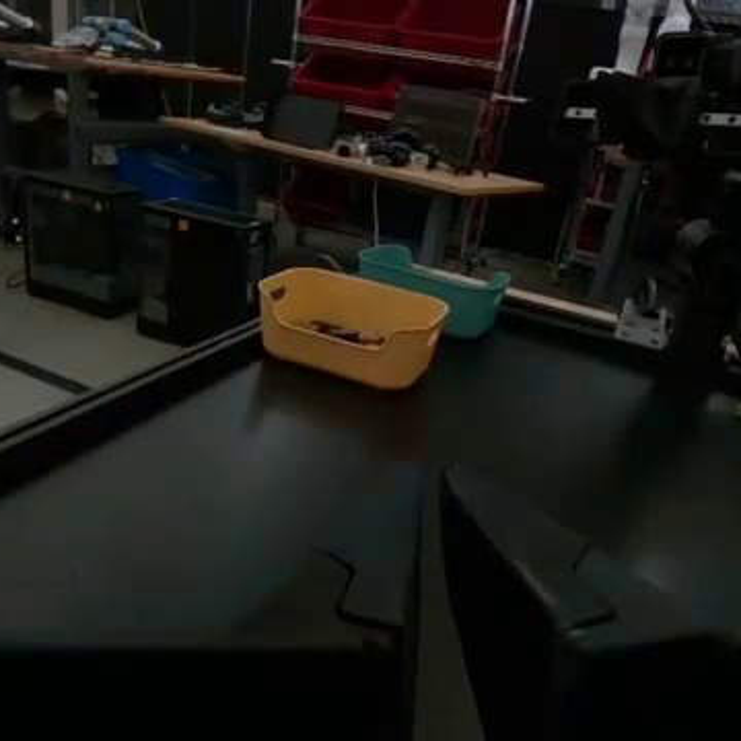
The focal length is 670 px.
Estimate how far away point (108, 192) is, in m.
2.678
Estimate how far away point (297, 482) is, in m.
0.406
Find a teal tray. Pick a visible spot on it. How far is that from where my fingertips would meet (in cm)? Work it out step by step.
Where the fingertips would meet: at (428, 493), depth ≈ 11.0 cm
Teal tray: at (474, 299), depth ≈ 65.9 cm
Forward = object depth - fingertip depth = 65.9 - 11.0 = 54.9 cm
Right of the fingertips ≈ 9.6 cm
Down from the fingertips ≈ -9.6 cm
Total distance = sqrt(forward^2 + right^2 + down^2) = sqrt(54.9^2 + 9.6^2 + (-9.6)^2) = 56.6 cm
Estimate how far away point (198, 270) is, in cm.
258.0
